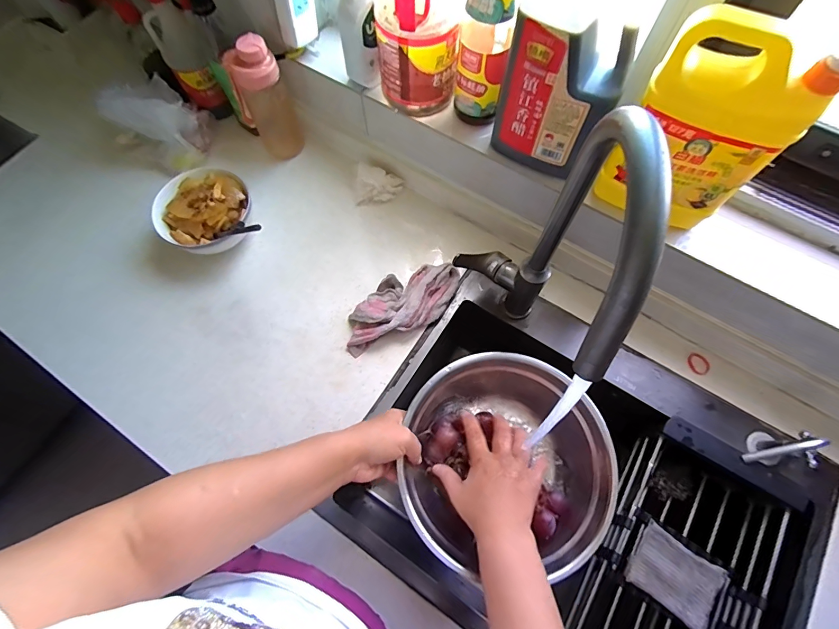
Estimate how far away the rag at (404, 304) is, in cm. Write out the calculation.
Opposite edges: (348, 322), (461, 275)
Real size: about 19.3 cm
Size in pixels = sqrt((461 - 348)^2 + (322 - 275)^2) = 122 px
Focal length: about 400 px
Depth = focal length * real size / size in pixels = 400 * 19.3 / 122 = 63.3 cm
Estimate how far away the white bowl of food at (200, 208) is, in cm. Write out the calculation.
Opposite edges: (153, 225), (260, 226)
Real size: about 17.7 cm
Size in pixels = sqrt((260 - 153)^2 + (226 - 225)^2) = 107 px
Depth = focal length * real size / size in pixels = 400 * 17.7 / 107 = 66.2 cm
